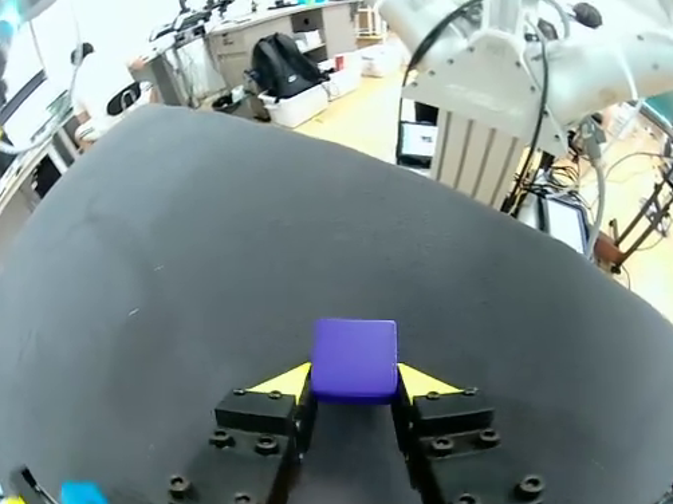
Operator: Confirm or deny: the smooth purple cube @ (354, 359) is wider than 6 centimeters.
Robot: no
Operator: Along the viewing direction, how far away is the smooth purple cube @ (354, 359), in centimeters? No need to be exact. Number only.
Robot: 9
